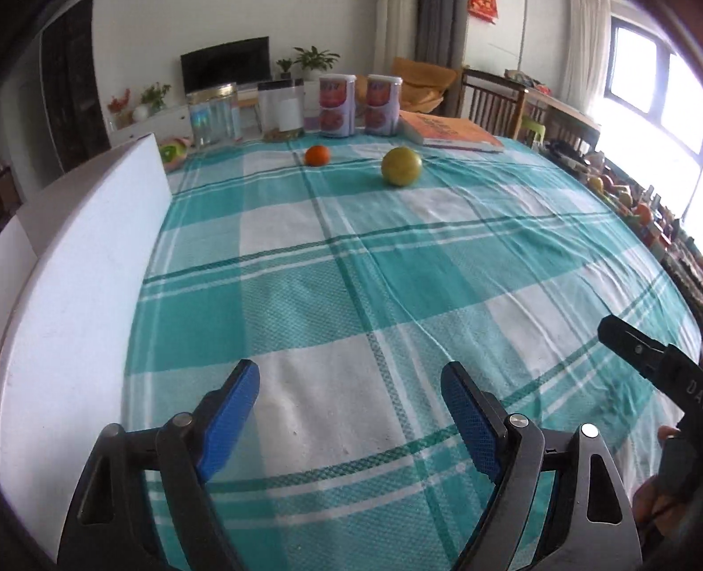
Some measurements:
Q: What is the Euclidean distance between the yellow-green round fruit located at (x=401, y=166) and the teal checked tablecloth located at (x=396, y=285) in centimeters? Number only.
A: 16.5
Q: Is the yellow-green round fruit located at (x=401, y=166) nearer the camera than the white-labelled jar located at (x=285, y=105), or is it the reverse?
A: yellow-green round fruit
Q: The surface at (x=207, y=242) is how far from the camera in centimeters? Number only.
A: 23.8
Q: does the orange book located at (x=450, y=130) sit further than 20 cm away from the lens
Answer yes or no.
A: Yes.
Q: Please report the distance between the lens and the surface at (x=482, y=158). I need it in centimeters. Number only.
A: 42.9
